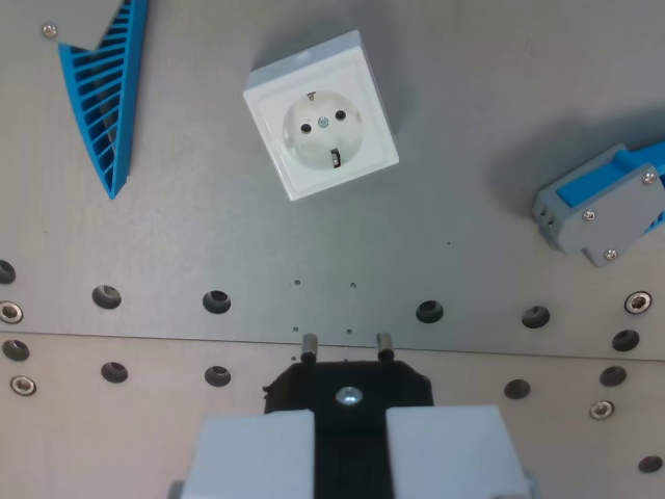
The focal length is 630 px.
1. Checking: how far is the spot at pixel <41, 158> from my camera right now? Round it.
14 in
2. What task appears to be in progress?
A gripper appears to be positioned near a power socket, but the exact task is not clear.
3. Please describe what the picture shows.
The picture shows a metal surface with holes and screws, on which a white power socket and blue and grey parts are placed, with a gripper at the bottom edge.
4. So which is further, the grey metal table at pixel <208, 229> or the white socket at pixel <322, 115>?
the grey metal table
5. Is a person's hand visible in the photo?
No, there is no hand in view.
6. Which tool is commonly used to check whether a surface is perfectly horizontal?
A spirit level
